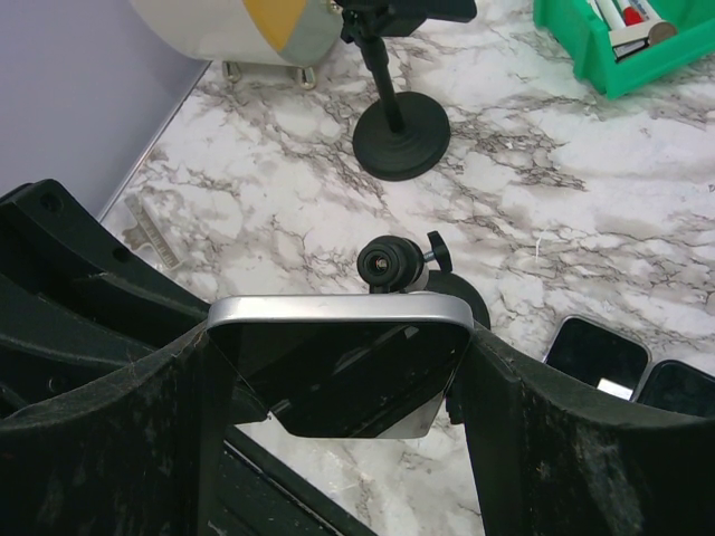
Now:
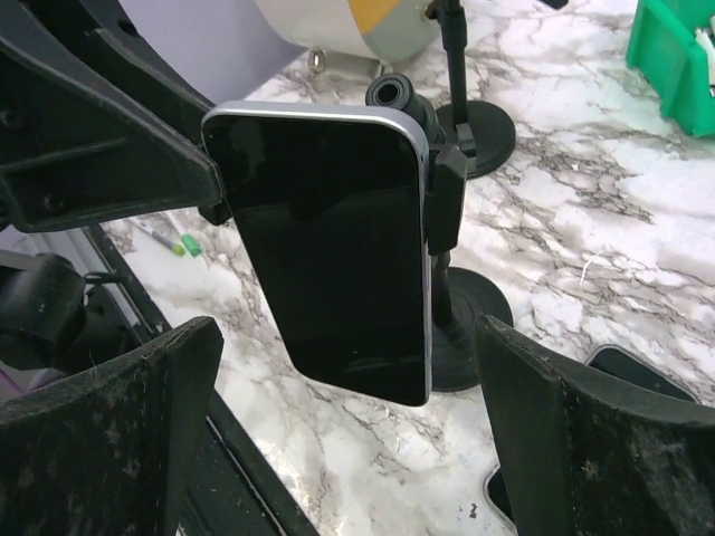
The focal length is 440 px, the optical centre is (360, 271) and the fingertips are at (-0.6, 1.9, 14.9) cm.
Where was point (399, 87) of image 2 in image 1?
[387, 258]
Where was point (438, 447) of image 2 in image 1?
[450, 434]
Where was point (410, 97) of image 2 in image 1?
[405, 266]
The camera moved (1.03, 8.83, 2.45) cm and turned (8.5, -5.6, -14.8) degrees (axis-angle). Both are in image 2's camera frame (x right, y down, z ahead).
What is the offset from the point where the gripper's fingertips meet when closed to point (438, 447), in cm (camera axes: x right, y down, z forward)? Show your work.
In image 1: (450, 434)
Lens distortion: small
With the camera's turn undone = (450, 434) rotated by (-8.5, 5.6, 14.8) degrees = (446, 543)
Shift in y = 543 - 447 = 96 px
Pixels from centre = 543 - 271 = 272 px
Depth = (focal length × move down - pixels from centre × move ahead) / shift = (440 × 8.83 - 272 × 2.45) / 96 = (3885.2 - 666.4) / 96 = 3218.8 / 96 = 33.5 cm
Right of the camera = (x - centre x) × depth / focal length = (438 - 360) × 33.5 / 440 = 5.9 cm
Down from the camera = (y - centre y) × depth / focal length = (447 - 271) × 33.5 / 440 = 13.4 cm
Offset = (right, down, depth) - fingertips = (5.9, 13.4, 33.5) - (-0.6, 1.9, 14.9) = (6.5, 11.5, 18.6) cm
Between the fingers? no
